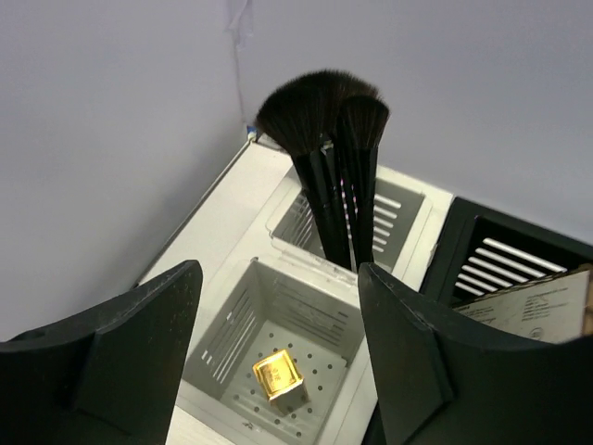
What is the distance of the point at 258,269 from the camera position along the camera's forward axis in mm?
216

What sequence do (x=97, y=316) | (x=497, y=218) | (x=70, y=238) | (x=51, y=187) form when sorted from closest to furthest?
(x=97, y=316)
(x=497, y=218)
(x=51, y=187)
(x=70, y=238)

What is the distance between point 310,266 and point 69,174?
19.7cm

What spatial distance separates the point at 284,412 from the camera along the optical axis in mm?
266

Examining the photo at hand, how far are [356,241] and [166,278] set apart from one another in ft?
0.534

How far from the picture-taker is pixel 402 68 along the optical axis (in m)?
0.320

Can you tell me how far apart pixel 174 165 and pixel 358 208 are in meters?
0.218

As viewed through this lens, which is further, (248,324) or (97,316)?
(248,324)

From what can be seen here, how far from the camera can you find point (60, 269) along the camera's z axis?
29.3 cm

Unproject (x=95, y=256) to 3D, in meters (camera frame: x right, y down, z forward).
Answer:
(-0.178, 0.025, 0.324)

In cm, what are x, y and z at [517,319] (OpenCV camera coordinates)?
(13.0, 5.3, 20.7)

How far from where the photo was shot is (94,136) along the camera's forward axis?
0.274 meters

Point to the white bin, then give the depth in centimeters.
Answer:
(236,324), 22.1 centimeters

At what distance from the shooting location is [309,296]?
0.213 metres

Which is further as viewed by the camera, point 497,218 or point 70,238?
point 70,238

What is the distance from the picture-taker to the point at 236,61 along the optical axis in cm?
40.4

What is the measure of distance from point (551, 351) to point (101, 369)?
0.260 feet

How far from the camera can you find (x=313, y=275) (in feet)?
0.671

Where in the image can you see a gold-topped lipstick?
(280, 377)
